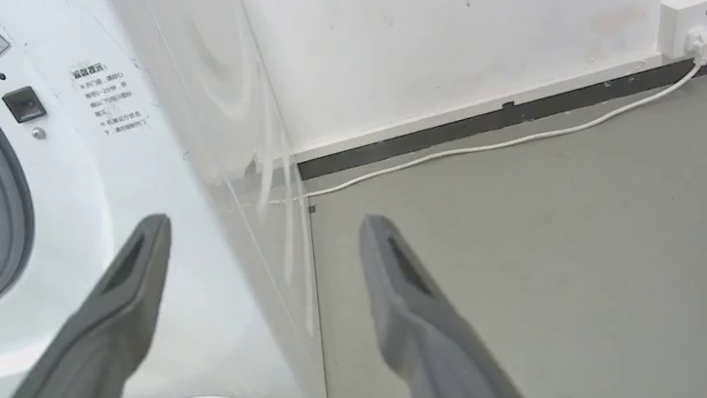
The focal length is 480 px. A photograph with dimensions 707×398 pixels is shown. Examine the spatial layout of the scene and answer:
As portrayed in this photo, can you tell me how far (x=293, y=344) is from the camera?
18.48 inches

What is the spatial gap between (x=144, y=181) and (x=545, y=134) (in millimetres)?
776

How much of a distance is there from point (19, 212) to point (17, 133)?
2.86 inches

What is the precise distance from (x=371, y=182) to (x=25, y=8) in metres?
0.729

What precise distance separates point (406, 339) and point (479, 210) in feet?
2.457

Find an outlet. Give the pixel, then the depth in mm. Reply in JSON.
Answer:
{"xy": [693, 17], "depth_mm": 852}

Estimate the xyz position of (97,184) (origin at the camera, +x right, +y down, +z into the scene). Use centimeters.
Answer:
(-17.9, -1.0, 30.7)

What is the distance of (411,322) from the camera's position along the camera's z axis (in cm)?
8.7

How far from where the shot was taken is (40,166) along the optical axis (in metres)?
0.312

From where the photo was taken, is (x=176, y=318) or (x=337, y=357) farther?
(x=337, y=357)

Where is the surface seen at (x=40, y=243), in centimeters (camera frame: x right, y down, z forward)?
(-25.8, 3.7, 35.3)

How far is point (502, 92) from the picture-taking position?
2.974 ft

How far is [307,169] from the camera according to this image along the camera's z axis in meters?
0.939

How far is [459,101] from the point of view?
904 mm

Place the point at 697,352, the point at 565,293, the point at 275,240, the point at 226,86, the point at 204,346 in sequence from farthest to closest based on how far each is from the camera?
1. the point at 565,293
2. the point at 697,352
3. the point at 275,240
4. the point at 226,86
5. the point at 204,346

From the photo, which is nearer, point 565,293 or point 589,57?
point 565,293

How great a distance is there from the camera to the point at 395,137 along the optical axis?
90.8 centimetres

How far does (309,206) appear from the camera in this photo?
36.09 inches
